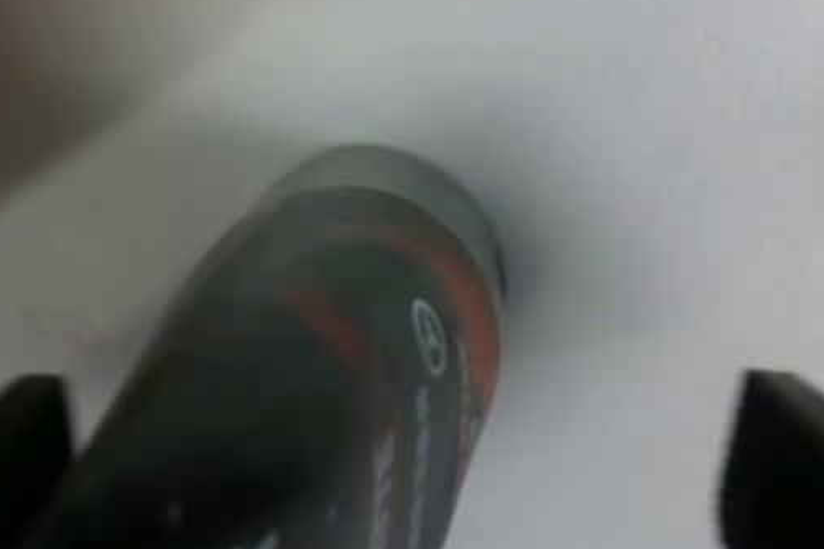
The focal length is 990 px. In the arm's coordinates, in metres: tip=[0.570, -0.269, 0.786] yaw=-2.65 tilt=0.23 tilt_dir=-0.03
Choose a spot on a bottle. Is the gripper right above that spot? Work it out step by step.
Bottle: at (328, 349)
Spot straight below the gripper: (414, 460)
Offset right in the picture ≈ -0.004 m
Offset up in the picture ≈ 0.024 m
Picture right, in the arm's axes = (cos(yaw), sin(yaw)) = (cos(-2.65), sin(-2.65)) = (-0.882, -0.472)
Picture up, in the arm's axes = (-sin(yaw), cos(yaw)) = (0.472, -0.882)
Move = offset right * picture right + offset up * picture up = -0.004 * (-0.882, -0.472) + 0.024 * (0.472, -0.882) = (0.015, -0.019) m
Goal = tip + move = (0.570, -0.269) + (0.015, -0.019) = (0.585, -0.288) m
Length of the move = sqrt(0.015^2 + (-0.019)^2) = 0.024 m
Lined up (within 0.02 m)? 0.024 >= 0.02, so no
